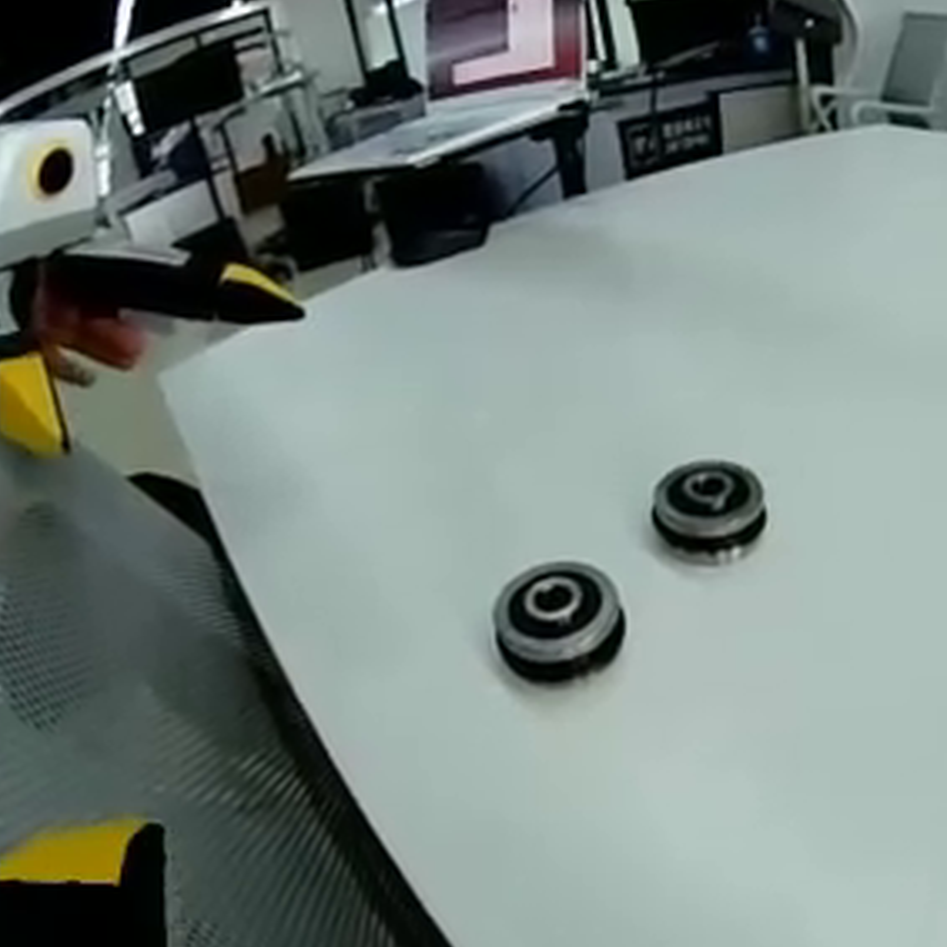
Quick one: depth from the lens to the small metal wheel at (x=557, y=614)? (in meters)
About 0.224 m.
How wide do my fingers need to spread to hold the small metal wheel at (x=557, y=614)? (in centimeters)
About 4.1 cm.
